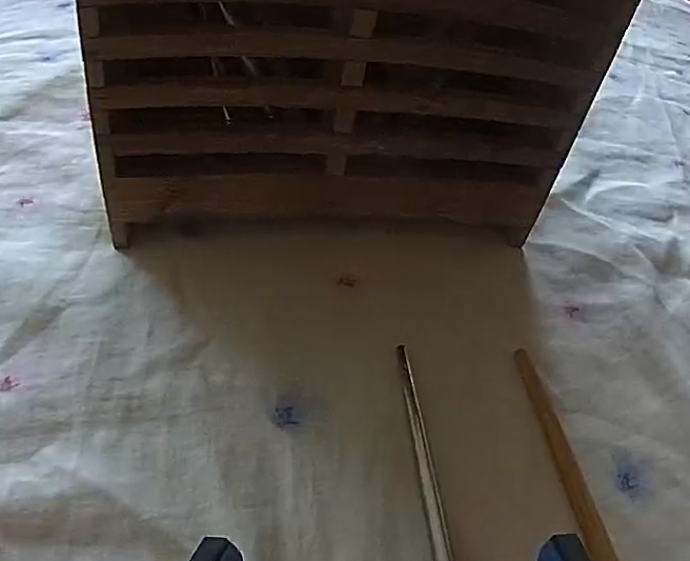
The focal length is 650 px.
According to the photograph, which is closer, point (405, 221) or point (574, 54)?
point (574, 54)

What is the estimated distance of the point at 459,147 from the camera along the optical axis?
0.616ft

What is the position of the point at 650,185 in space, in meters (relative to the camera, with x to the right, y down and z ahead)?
(0.134, -0.046, 0.265)

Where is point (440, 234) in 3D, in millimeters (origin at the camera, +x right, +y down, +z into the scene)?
(32, -16, 218)

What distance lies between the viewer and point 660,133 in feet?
0.990

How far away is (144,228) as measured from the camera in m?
0.202

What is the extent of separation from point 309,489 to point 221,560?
53 mm

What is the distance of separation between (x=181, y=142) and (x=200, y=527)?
0.330ft

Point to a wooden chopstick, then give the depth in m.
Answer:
(569, 477), 0.158 m

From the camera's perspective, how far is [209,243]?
201 millimetres

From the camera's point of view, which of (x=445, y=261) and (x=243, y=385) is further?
(x=445, y=261)

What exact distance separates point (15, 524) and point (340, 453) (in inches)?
3.25

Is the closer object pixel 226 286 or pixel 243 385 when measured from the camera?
pixel 243 385

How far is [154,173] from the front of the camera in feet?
0.590

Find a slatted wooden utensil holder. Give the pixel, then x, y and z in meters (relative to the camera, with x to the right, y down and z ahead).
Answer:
(347, 48), at (0.000, -0.060, 0.160)

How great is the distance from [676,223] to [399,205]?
0.130 m

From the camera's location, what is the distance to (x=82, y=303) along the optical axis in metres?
0.177

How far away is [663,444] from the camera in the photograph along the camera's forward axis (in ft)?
0.566

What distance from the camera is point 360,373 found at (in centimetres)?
17.5
